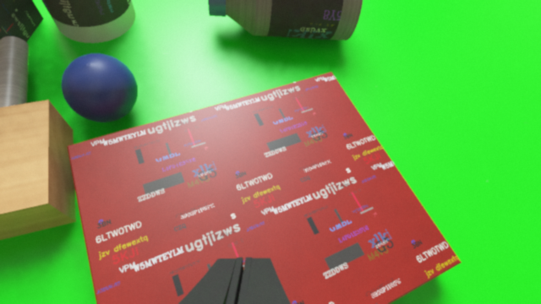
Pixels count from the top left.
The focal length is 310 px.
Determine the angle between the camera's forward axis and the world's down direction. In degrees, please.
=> 29
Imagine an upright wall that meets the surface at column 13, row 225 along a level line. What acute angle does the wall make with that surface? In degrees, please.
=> 0
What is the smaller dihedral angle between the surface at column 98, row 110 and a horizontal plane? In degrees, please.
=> 78
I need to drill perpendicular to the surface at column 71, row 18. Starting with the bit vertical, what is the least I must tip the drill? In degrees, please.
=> 90
